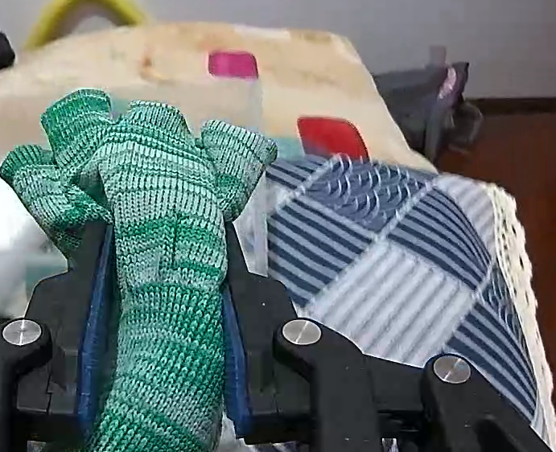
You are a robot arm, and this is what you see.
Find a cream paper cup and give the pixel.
No cream paper cup in view, so I can't say.
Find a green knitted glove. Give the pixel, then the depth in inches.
column 161, row 253, 3.8 inches
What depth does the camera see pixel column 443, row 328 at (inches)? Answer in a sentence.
Pixel column 443, row 328 sits about 10.5 inches away.
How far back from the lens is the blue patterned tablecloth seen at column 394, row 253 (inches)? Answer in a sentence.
It's roughly 12.2 inches from the lens.
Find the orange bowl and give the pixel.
The camera can't see the orange bowl from here.
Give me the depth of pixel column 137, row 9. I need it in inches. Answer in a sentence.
It's 58.3 inches away.
